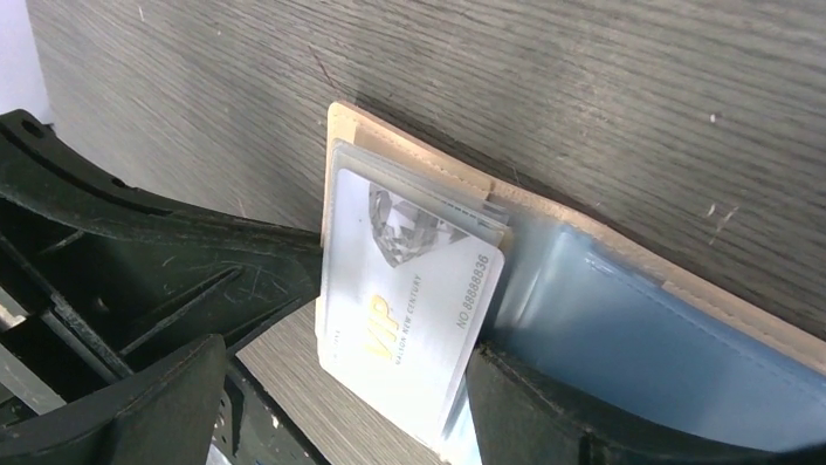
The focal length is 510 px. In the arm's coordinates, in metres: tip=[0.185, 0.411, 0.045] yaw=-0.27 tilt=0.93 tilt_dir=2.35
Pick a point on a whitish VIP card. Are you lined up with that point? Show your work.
Whitish VIP card: at (410, 307)
Going straight down, the gripper lands at: (385, 328)
Gap right in the picture ≈ 0.009 m
Gap up in the picture ≈ 0.012 m
Picture right, in the arm's axes = (cos(yaw), sin(yaw)) = (cos(-0.27), sin(-0.27)) = (0.964, -0.267)
Picture up, in the arm's axes = (-sin(yaw), cos(yaw)) = (0.267, 0.964)
Move = gap right * picture right + gap up * picture up = 0.009 * (0.964, -0.267) + 0.012 * (0.267, 0.964) = (0.012, 0.009) m
New position = tip + move = (0.185, 0.411) + (0.012, 0.009) = (0.197, 0.420) m
Length of the move = sqrt(0.012^2 + 0.009^2) = 0.015 m
Lined up (within 0.02 m)? 0.015 < 0.02, so yes
